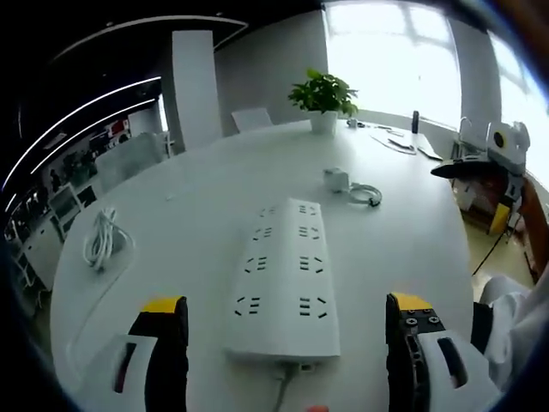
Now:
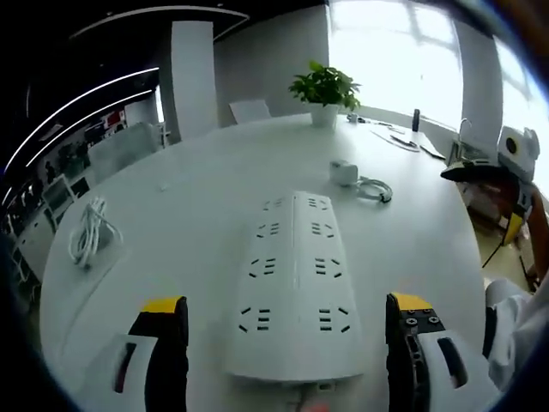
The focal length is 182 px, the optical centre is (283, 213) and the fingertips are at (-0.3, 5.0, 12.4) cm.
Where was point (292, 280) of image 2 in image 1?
[279, 274]
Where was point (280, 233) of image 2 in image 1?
[272, 235]
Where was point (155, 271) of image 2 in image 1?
[163, 273]
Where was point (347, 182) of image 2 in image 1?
[339, 188]
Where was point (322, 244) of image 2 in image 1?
[308, 244]
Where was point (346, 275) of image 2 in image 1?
[328, 271]
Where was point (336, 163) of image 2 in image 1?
[329, 171]
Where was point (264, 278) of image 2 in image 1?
[257, 273]
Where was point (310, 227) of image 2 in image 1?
[298, 231]
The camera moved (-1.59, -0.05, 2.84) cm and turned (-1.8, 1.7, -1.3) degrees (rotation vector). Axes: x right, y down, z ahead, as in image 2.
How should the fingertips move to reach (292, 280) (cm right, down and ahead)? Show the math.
In image 1: (279, 274)
Lens distortion: small
With the camera's turn undone = (279, 274) rotated by (1.8, -1.7, 1.3) degrees = (272, 268)
Disparity in x = 272 - 292 = -20 px
Pixels from centre = 272 - 283 = -11 px
Depth = (focal length * move right - pixels from centre * move ahead) / disparity = (182 * (-1.59) - (-11) * 2.84) / (-20) = (-289.38 - (-31.24)) / (-20) = -258.14 / (-20) = 12.9 cm
Right of the camera ~ 0.7 cm
Down from the camera ~ 5.0 cm
Offset = (right, down, depth) - fingertips = (0.7, 5.0, 12.9) - (-0.3, 5.0, 12.4) = (1.0, 0.0, 0.5) cm
Between the fingers? yes
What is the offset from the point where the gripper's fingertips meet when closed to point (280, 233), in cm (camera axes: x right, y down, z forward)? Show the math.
In image 1: (272, 235)
Lens distortion: small
With the camera's turn undone = (272, 235) rotated by (1.8, -1.7, 1.3) degrees = (266, 229)
Disparity in x = 266 - 280 = -14 px
Pixels from centre = 266 - 283 = -17 px
Depth = (focal length * move right - pixels from centre * move ahead) / disparity = (182 * (-1.59) - (-17) * 2.84) / (-14) = (-289.38 - (-48.28)) / (-14) = -241.1 / (-14) = 17.2 cm
Right of the camera = (x - centre x) * depth / focal length = (280 - 283) * 17.2 / 182 = -0.3 cm
Down from the camera = (y - centre y) * depth / focal length = (233 - 213) * 17.2 / 182 = 1.9 cm
Offset = (right, down, depth) - fingertips = (-0.3, 1.9, 17.2) - (-0.3, 5.0, 12.4) = (0.0, -3.1, 4.8) cm
Between the fingers? no
